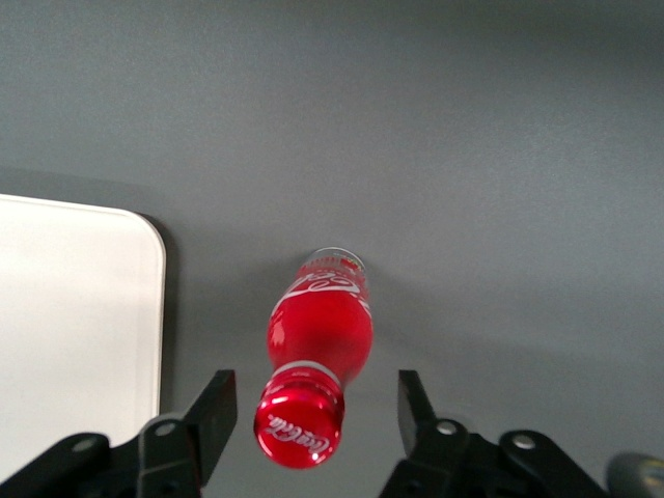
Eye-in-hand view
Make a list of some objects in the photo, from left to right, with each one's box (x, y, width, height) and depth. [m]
white plastic tray: [0, 194, 165, 287], 0.299 m
red coca-cola bottle: [254, 248, 118, 221], 0.169 m

